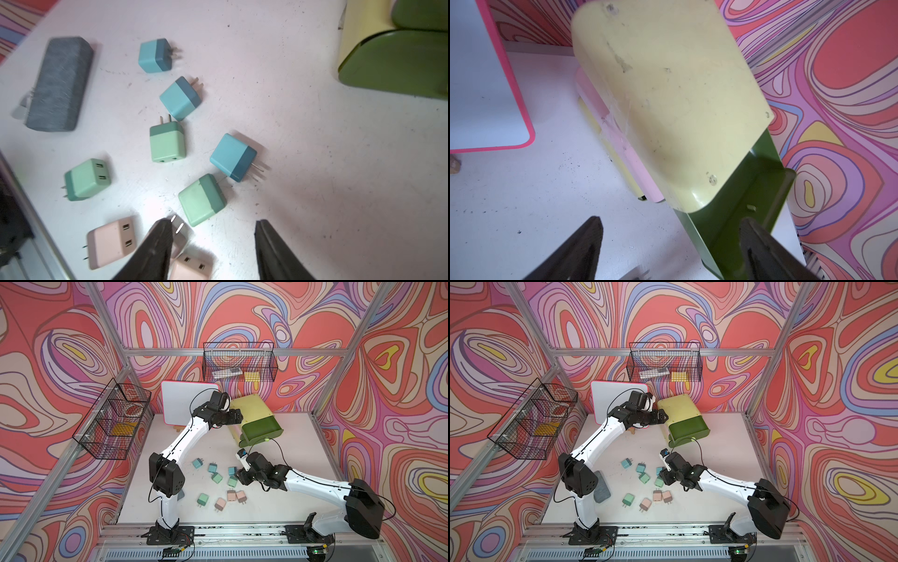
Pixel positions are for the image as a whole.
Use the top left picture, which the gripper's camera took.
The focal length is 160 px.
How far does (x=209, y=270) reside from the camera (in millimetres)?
172

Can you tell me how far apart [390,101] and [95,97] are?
17.19 inches

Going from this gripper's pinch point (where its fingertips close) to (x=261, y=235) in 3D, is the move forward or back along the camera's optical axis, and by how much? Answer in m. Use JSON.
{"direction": "back", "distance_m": 0.018}

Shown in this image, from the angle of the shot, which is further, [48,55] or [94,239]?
[48,55]

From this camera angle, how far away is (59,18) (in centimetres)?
35.1

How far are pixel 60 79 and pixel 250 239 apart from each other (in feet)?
1.22

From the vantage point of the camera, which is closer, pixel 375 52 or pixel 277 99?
pixel 375 52

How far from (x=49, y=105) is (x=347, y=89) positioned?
0.44 metres

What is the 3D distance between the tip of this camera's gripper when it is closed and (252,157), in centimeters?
9.9

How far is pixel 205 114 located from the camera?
232mm

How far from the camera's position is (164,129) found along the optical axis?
207 mm

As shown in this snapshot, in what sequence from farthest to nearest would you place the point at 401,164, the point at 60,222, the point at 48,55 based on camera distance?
the point at 48,55, the point at 60,222, the point at 401,164

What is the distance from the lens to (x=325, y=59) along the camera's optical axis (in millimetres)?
221

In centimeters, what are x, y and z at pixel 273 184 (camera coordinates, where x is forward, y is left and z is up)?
(19.2, -6.8, -5.2)

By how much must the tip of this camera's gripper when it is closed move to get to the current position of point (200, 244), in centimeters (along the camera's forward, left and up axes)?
(9.4, 2.1, -6.7)

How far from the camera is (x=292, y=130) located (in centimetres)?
20.5

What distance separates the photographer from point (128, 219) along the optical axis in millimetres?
204

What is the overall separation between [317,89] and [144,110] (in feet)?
0.84

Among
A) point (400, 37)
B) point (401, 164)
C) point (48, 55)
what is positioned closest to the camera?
point (400, 37)

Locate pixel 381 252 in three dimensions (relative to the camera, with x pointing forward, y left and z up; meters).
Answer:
(0.160, -0.167, -0.107)

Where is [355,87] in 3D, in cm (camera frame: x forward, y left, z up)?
(20.5, -18.0, 6.3)

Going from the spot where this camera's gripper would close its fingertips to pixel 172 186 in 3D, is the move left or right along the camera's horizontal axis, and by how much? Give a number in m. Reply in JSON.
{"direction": "left", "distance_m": 0.062}

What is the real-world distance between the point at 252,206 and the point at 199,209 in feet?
0.21

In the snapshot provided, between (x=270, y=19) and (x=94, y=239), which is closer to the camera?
(x=94, y=239)

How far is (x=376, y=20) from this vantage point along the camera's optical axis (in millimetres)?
147

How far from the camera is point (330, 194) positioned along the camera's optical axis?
0.589 ft

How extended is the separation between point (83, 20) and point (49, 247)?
400 mm
